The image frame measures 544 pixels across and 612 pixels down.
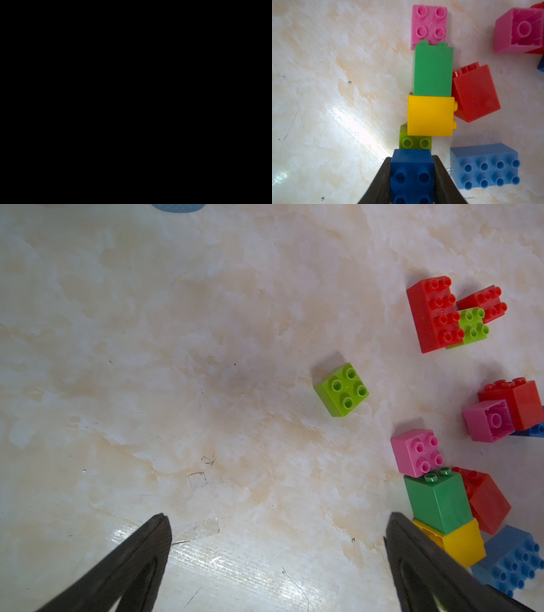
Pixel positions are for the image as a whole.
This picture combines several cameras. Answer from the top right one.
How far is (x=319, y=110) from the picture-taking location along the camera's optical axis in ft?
0.411

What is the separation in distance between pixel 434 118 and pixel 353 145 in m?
0.094

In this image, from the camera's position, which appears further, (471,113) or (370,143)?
(370,143)

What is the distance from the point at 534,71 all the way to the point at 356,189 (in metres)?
0.239

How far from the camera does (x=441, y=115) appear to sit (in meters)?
0.096

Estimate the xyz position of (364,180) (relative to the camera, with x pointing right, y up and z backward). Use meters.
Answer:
(-0.049, -0.082, -0.133)

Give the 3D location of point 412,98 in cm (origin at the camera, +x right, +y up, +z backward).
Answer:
(0.4, 0.3, -9.5)

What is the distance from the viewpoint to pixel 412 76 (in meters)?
0.123

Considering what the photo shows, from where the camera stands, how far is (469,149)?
125 mm

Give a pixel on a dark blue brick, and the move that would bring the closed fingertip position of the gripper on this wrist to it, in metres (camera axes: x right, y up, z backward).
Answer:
(412, 172), offset (-0.001, 0.002, 0.016)

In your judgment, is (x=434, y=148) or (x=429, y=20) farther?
(x=434, y=148)

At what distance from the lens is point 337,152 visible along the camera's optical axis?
13.0 centimetres

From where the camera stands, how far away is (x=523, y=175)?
0.452 ft

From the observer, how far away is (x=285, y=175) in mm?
131

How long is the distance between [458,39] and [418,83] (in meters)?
0.073

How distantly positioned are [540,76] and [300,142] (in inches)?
10.92

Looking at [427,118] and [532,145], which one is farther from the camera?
[532,145]

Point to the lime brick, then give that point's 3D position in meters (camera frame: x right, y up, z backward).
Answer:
[415, 142], at (0.007, -0.034, -0.106)

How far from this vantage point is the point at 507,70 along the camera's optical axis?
124 mm
